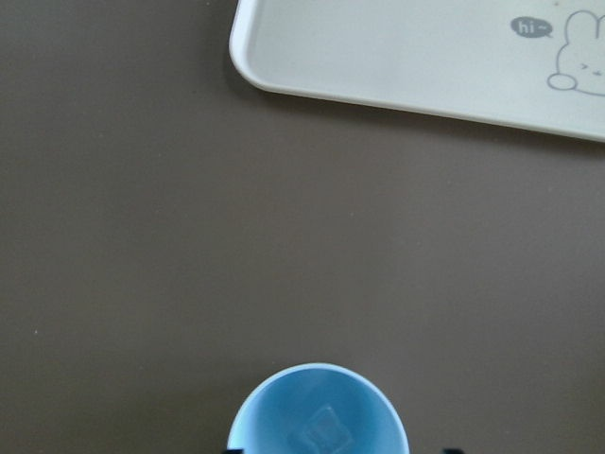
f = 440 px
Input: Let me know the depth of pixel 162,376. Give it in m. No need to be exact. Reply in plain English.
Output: I'd estimate 0.27 m.
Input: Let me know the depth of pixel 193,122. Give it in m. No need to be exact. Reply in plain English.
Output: I'd estimate 0.30 m.
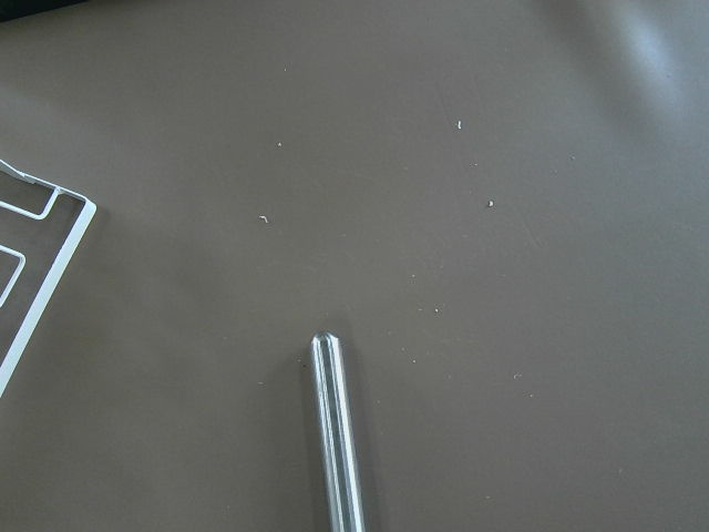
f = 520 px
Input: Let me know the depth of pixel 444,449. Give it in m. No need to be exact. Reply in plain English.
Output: I'd estimate 0.36 m.
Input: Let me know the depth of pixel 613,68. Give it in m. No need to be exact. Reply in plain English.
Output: I'd estimate 0.44 m.
